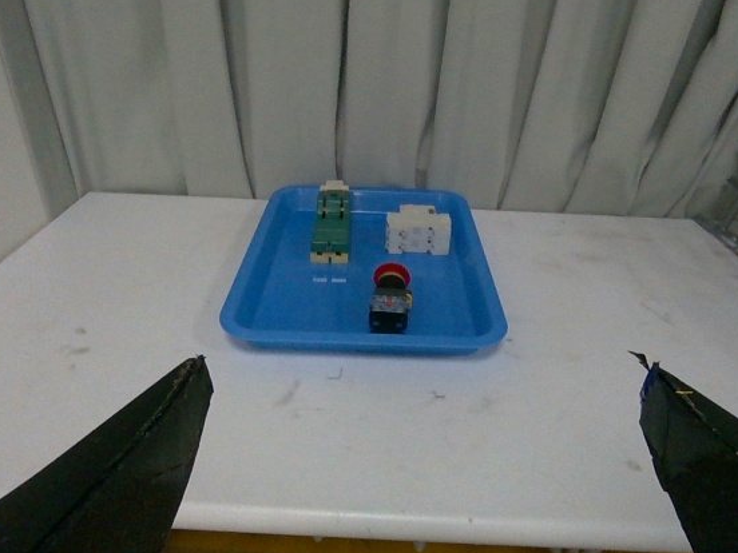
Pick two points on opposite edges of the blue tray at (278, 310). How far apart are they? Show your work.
True size ≈ 25.8 cm
Edge pixels: (242, 263), (490, 274)
Size in pixels = √((490 − 242)² + (274 − 263)²) = 248 px
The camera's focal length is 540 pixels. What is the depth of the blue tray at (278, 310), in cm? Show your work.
Depth = focal length × true size ÷ size in pixels = 540 × 25.8 ÷ 248 = 56.2 cm
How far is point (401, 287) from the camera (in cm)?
53.3
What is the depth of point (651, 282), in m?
0.61
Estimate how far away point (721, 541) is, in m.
0.08
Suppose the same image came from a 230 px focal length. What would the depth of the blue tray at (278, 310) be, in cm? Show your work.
Depth = focal length × true size ÷ size in pixels = 230 × 25.8 ÷ 248 = 23.9 cm
